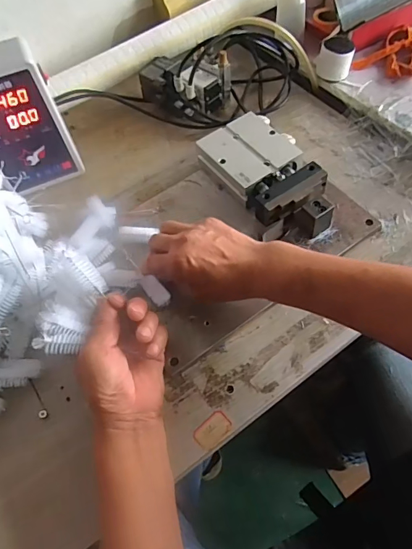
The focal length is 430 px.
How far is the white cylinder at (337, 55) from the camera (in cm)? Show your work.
Endpoints: (337, 34), (337, 82)
Physical size ≈ 7.3 cm
Apparent size = 82 − 34 = 48 px
Depth = focal length × physical size ÷ apparent size = 430 × 7.3 ÷ 48 = 65.4 cm
